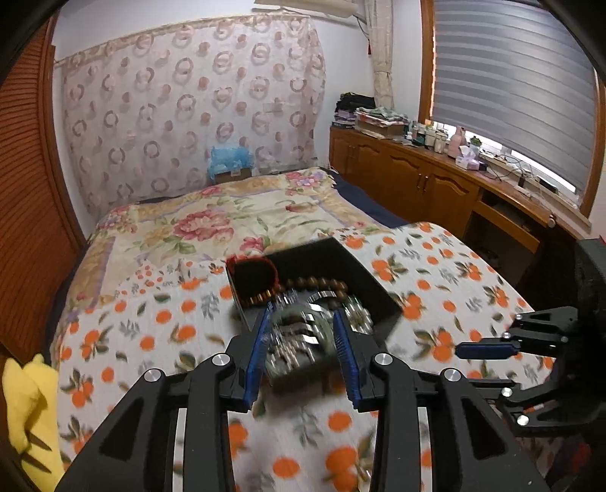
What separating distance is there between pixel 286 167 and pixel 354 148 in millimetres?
637

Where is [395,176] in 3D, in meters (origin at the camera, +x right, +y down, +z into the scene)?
(0.668, -0.587, 1.514)

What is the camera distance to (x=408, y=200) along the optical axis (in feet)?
4.842

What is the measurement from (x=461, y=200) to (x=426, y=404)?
4.588ft

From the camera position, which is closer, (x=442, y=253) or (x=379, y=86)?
(x=442, y=253)

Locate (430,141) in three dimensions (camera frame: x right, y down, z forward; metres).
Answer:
(0.977, -0.888, 1.423)

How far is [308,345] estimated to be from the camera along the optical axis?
21.3 centimetres

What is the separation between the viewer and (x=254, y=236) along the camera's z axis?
87.7cm

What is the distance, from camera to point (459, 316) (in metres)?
0.249

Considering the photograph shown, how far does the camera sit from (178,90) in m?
1.260

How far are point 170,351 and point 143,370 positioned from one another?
41 millimetres

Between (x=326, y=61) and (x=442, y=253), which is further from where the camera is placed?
(x=326, y=61)

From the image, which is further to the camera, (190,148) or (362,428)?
(190,148)

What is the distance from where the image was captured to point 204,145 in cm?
164.8

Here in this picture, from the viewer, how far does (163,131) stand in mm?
1396

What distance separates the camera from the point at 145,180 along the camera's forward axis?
153.7 cm

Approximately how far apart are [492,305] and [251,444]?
0.357 meters

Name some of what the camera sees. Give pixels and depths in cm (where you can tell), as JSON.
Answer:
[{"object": "black jewelry box", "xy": [352, 261], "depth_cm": 24.7}, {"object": "red beaded bracelet", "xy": [255, 278]}]
